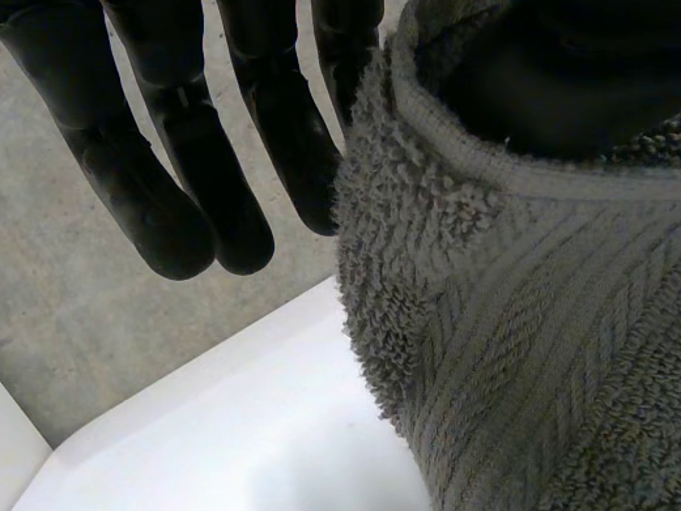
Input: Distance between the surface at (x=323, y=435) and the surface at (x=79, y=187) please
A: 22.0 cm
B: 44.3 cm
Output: B
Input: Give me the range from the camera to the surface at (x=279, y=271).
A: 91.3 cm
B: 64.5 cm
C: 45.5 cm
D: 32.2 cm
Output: B
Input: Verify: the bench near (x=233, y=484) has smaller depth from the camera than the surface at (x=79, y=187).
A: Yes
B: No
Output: A
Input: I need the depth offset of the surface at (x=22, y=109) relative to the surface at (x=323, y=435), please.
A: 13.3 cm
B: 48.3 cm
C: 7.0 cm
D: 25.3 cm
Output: D
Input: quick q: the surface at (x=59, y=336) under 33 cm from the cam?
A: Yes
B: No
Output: B
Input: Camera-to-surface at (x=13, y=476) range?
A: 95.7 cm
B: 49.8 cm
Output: B
